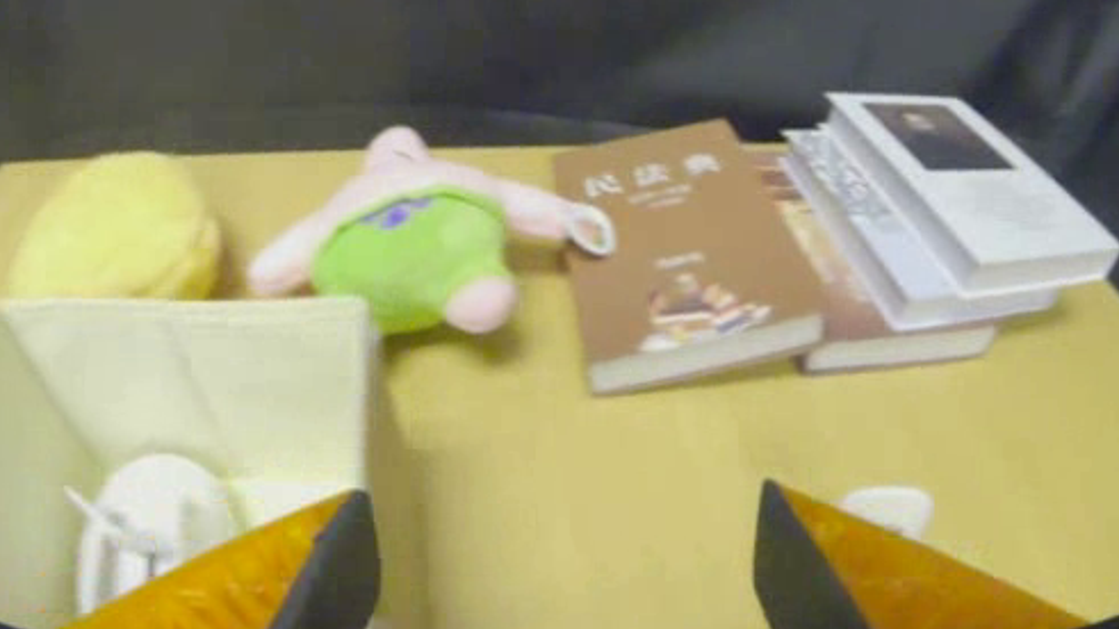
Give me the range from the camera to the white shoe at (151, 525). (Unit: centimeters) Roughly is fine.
Roughly 31 centimeters.
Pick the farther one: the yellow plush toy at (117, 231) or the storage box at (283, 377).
The yellow plush toy is more distant.
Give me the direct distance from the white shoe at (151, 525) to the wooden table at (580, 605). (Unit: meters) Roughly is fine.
I get 0.23 meters.
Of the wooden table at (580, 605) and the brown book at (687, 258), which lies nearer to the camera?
Pretty sure it's the wooden table.
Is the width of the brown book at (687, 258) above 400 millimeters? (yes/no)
no
